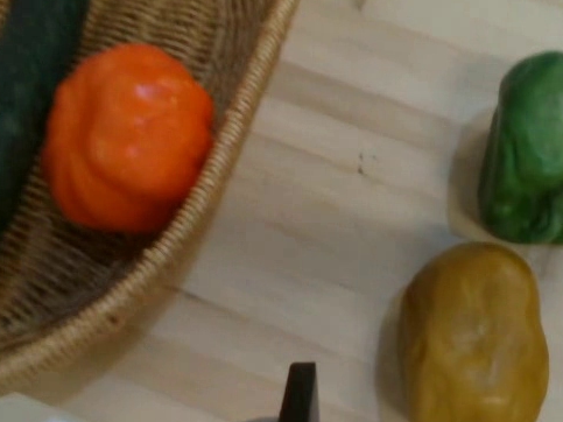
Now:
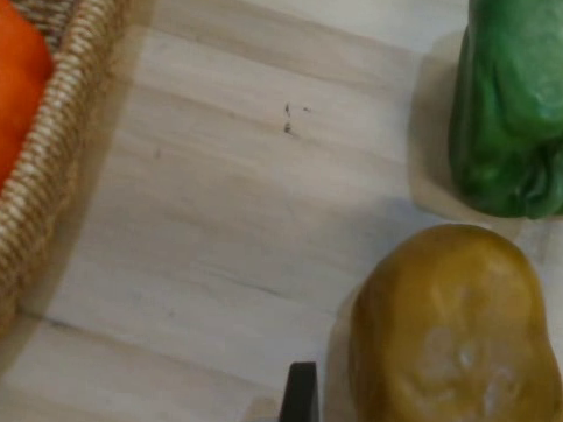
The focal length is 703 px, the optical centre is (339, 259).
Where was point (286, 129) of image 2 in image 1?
[359, 171]
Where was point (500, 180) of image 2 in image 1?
[514, 214]
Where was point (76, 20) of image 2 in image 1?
[240, 89]
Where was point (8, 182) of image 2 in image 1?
[194, 188]
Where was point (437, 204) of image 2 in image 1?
[467, 232]
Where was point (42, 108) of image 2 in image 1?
[218, 144]
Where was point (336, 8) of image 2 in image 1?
[400, 86]
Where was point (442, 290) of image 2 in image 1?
[468, 283]
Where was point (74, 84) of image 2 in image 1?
[237, 130]
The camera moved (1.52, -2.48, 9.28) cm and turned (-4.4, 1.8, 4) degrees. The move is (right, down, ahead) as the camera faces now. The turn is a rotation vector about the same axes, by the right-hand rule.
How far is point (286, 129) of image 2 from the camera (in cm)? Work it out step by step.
Match in image 1: (359, 171)
Lens distortion: small
Corrected for the turn = (359, 171) rotated by (4.4, -1.8, -4) degrees = (329, 115)
Parallax in x = 329 - 286 = 43 px
Pixels from centre = 329 - 339 = -10 px
Depth = (focal length * move right - pixels from centre * move ahead) / parallax = (703 * 1.52 - (-10) * 9.28) / 43 = (1068.56 - (-92.8)) / 43 = 1161.36 / 43 = 27.0 cm
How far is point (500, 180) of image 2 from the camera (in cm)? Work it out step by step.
Match in image 1: (514, 214)
Lens distortion: small
Corrected for the turn = (514, 214) rotated by (4.4, -1.8, -4) degrees = (487, 149)
Parallax in y = 149 - 180 = -31 px
Pixels from centre = 149 - 259 = -110 px
Depth = (focal length * move down - pixels from centre * move ahead) / parallax = (703 * (-2.48) - (-110) * 9.28) / (-31) = (-1743.44 - (-1020.8)) / (-31) = -722.64 / (-31) = 23.3 cm
